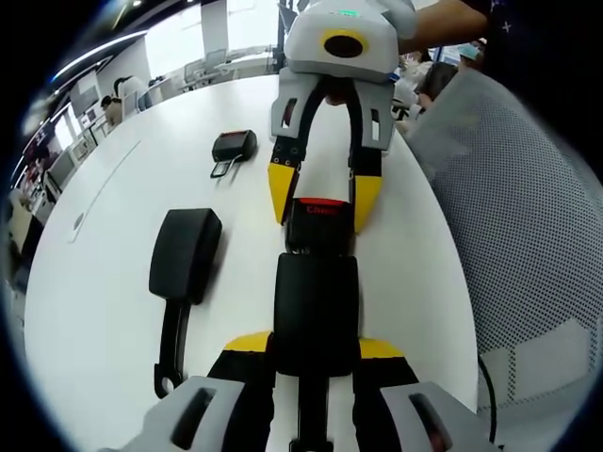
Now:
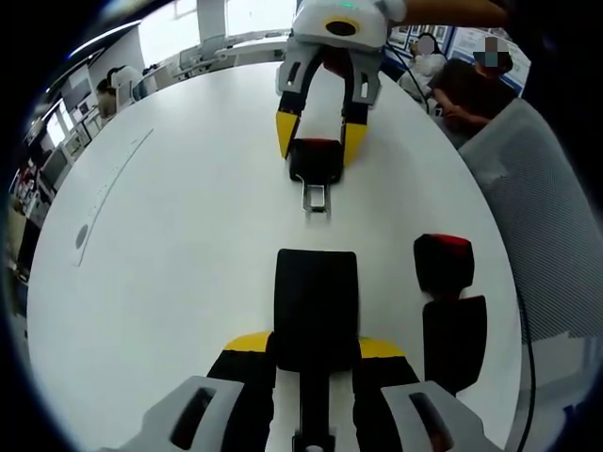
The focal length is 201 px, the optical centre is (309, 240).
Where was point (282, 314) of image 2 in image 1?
on the gripper
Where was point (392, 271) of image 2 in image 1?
[268, 230]
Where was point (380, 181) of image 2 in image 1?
hidden
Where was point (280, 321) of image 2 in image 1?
on the gripper
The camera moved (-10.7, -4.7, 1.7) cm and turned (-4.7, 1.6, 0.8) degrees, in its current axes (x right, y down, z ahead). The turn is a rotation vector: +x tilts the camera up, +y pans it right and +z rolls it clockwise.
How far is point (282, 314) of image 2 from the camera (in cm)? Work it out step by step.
Same point in image 1: it moves with the camera, so can't triangulate
Depth by eye ≈ 10.3 cm
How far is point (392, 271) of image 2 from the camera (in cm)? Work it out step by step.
Same point in image 1: (268, 230)
Lens distortion: too large to triangulate
Depth by eye ≈ 15.0 cm
